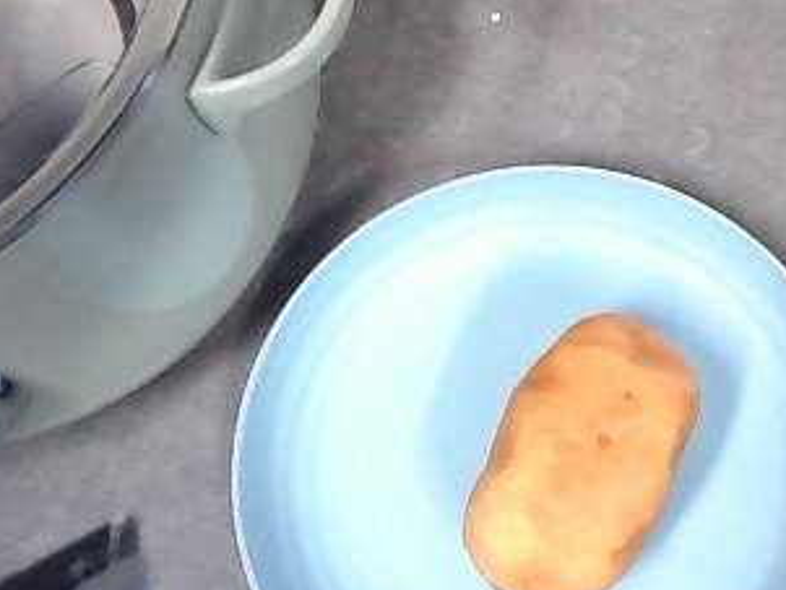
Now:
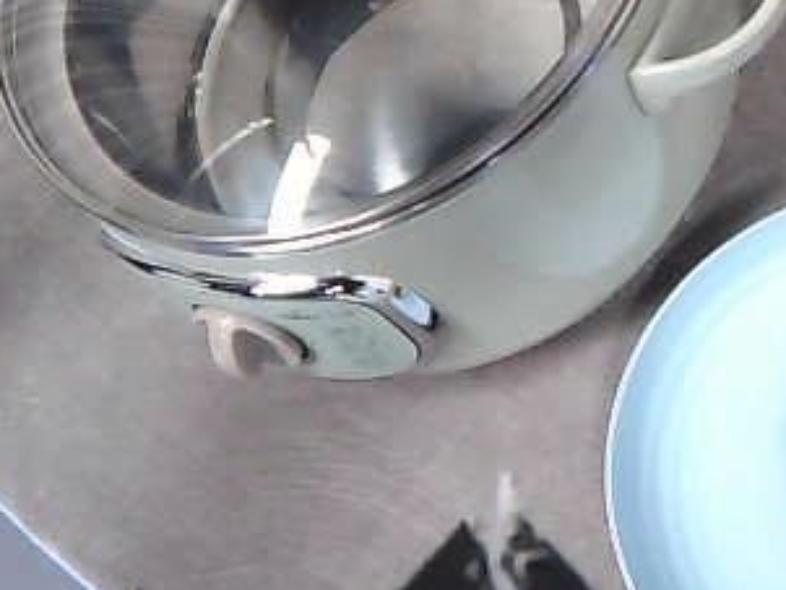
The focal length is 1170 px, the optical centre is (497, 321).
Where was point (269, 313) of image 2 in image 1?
out of view
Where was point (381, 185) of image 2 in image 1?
out of view
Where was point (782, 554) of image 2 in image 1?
[429, 568]
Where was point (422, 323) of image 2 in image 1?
out of view
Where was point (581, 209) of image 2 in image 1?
[161, 244]
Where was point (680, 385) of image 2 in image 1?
[304, 410]
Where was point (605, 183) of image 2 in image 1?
[184, 212]
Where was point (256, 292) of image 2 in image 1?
out of view
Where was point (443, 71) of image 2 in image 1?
out of view
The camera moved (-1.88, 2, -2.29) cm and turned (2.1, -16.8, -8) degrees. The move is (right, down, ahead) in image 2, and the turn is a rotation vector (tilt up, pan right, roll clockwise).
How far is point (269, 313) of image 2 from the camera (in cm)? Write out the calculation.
In image 1: out of view, so can't triangulate
Estimated depth ~ 37.7 cm
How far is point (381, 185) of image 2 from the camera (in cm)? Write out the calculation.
In image 1: out of view, so can't triangulate
Estimated depth ~ 48.0 cm
